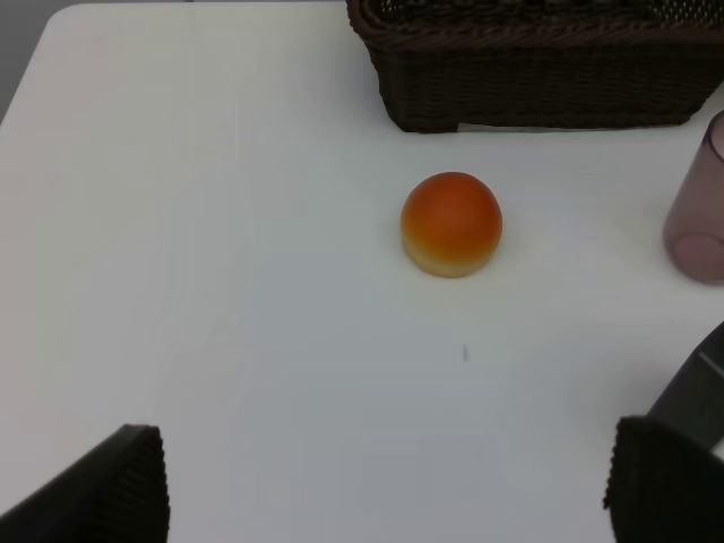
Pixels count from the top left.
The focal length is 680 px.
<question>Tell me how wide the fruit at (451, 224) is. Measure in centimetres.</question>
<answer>6.4</answer>
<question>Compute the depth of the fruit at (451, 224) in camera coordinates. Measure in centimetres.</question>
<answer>42.4</answer>
